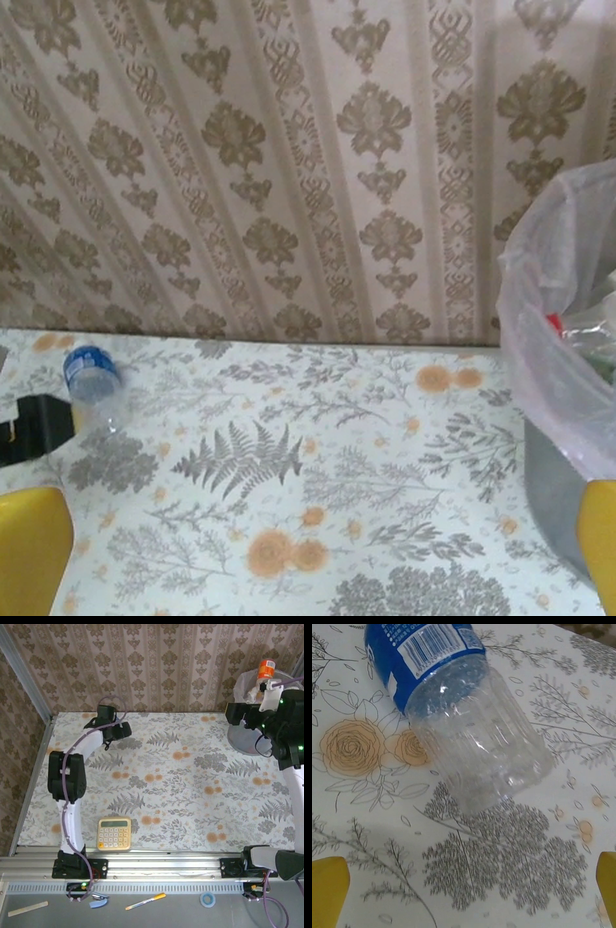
To be in line with the bin @ (550, 492), the fingertips should slide 18.1 cm right.
The bin @ (550, 492) has a depth from the camera of 39.4 cm.
